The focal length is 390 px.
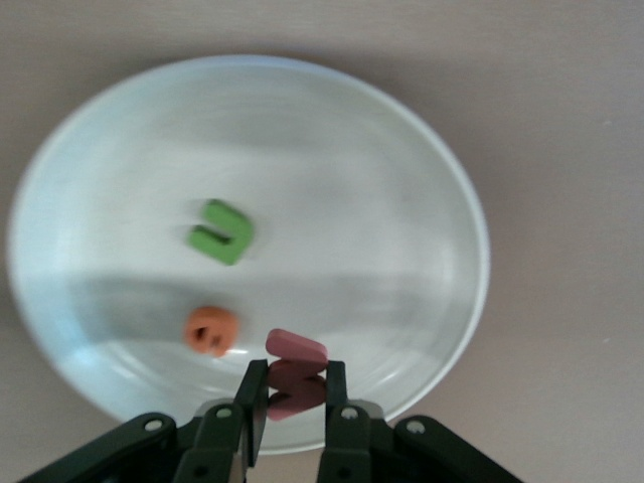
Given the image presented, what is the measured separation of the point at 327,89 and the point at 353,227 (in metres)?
0.065

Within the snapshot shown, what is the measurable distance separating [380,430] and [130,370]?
141 millimetres

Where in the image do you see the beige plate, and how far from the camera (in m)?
(403, 161), 0.159 m

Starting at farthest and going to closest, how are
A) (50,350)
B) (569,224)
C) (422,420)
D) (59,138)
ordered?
(569,224) → (50,350) → (59,138) → (422,420)

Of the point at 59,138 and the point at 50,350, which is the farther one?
the point at 50,350

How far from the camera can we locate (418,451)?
3.96 inches

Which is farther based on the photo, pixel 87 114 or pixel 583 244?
pixel 583 244

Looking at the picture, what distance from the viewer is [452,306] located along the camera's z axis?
7.34 inches

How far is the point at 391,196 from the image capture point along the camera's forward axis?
0.172 meters

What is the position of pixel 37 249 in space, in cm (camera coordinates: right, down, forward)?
(-11.5, 0.2, 15.5)

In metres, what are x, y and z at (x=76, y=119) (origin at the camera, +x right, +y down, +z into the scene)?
(-0.083, -0.042, 0.130)

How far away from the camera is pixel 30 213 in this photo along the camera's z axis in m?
0.145

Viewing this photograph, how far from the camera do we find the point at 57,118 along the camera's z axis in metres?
0.155

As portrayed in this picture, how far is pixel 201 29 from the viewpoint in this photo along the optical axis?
0.473ft

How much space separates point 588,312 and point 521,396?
0.225 feet

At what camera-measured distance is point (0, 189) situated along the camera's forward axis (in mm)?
165

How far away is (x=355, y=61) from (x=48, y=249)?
145mm

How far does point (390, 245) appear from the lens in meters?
0.184
